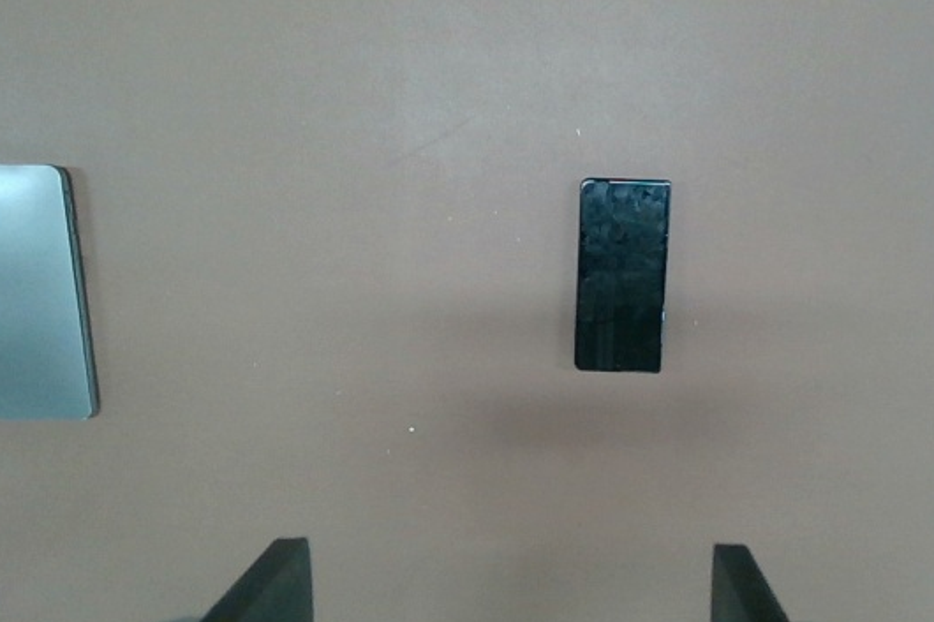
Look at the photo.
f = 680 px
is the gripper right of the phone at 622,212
No
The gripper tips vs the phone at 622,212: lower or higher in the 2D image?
Lower
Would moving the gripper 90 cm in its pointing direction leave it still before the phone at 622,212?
No
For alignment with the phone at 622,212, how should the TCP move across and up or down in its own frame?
Right 6.3 cm; up 9.4 cm
